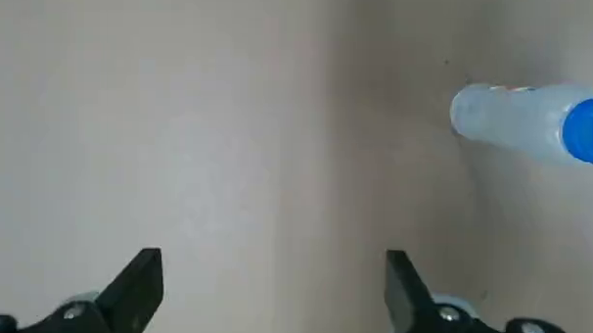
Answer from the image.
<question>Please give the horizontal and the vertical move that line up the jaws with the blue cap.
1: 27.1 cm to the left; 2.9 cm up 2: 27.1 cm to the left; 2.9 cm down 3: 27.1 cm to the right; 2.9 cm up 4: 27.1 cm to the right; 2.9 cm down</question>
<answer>3</answer>
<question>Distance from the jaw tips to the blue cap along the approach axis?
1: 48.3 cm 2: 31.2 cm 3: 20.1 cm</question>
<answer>3</answer>
